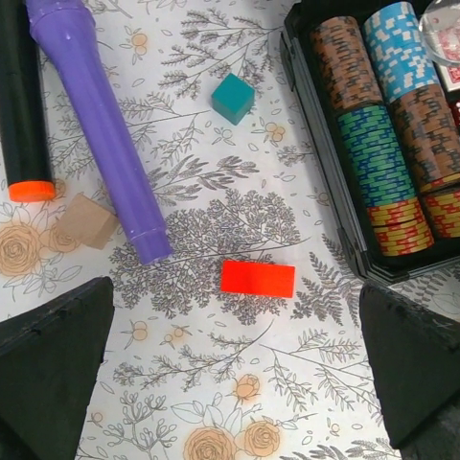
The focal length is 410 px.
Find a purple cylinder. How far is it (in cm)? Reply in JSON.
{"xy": [62, 24], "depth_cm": 30.4}
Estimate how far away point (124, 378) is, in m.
0.32
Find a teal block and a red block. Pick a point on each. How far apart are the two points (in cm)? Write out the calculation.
Teal block: pixel (232, 98), depth ≈ 31.8 cm
Red block: pixel (255, 278), depth ≈ 30.9 cm
Offset in the image plane ≈ 13.9 cm
Depth offset = 31.8 - 30.9 = 0.9 cm
Distance = √(offset in the image plane² + depth offset²) = √(13.9² + 0.9²) = 13.9 cm
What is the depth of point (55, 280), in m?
0.33
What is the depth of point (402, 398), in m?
0.11
